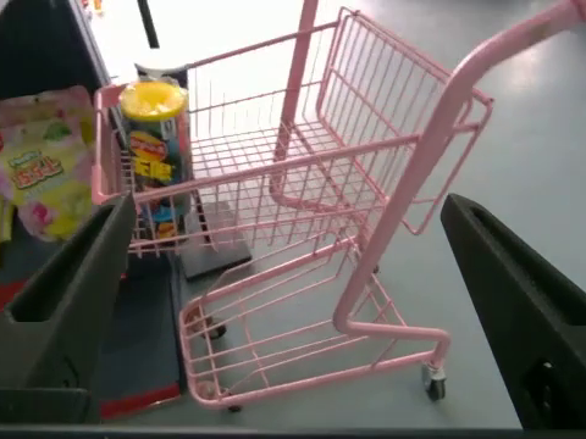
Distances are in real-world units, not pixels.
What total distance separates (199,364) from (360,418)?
0.408 meters

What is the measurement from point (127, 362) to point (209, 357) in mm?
194

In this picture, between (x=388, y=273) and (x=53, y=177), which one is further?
(x=388, y=273)

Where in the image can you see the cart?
[441, 171]

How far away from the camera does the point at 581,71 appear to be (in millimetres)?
2178

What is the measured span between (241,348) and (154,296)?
0.867ft

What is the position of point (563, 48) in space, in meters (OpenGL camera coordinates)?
(1.486, 0.950, -2.359)

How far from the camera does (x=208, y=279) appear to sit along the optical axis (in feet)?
4.109

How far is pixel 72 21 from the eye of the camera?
611 millimetres

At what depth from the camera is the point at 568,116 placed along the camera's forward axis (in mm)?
1895

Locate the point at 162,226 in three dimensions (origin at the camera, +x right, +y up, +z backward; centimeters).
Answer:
(-16.6, -0.9, -49.9)

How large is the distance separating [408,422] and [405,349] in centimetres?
17.4

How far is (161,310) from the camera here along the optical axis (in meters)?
0.997

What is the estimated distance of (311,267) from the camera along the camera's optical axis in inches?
48.69

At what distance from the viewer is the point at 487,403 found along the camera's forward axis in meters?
1.006

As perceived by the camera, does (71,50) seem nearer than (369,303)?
Yes

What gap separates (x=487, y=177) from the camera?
5.275 ft

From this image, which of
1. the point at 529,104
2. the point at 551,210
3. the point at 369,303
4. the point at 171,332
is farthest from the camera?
the point at 529,104

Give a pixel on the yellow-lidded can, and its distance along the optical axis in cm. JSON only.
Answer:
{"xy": [154, 159], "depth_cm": 43.7}
